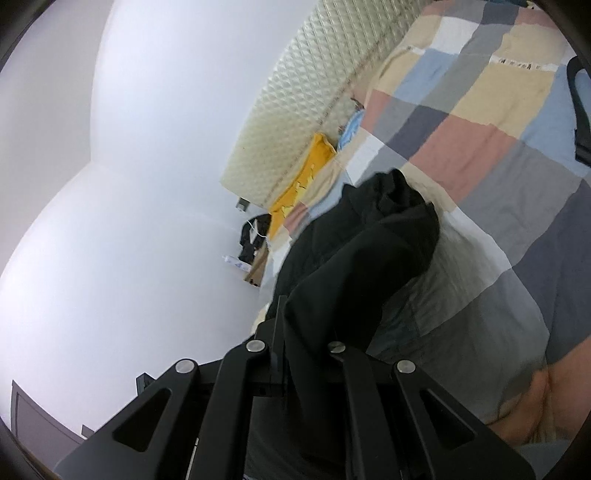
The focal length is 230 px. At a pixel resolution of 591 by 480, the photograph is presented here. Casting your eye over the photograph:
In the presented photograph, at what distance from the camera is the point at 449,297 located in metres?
0.267

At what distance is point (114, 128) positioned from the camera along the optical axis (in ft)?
3.879

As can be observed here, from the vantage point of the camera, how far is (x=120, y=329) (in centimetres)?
102.7

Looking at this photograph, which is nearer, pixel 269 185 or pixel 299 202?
pixel 299 202

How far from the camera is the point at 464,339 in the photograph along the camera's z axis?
21.4cm

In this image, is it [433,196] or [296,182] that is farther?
[296,182]

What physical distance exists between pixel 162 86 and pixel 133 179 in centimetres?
91.3

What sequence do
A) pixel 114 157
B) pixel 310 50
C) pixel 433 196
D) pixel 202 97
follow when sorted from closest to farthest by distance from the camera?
1. pixel 433 196
2. pixel 310 50
3. pixel 202 97
4. pixel 114 157

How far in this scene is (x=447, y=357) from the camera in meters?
0.225

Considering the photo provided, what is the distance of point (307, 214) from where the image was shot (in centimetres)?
102.1

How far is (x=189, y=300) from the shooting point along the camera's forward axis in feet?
4.636

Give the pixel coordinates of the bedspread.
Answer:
[499,166]

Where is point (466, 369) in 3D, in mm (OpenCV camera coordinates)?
(215, 159, 188)

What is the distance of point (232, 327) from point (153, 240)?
885mm

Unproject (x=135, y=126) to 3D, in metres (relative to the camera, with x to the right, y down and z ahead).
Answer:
(-1.179, -0.865, 1.213)

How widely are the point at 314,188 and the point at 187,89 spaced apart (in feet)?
3.407

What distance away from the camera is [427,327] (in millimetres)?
279

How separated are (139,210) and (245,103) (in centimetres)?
119.5
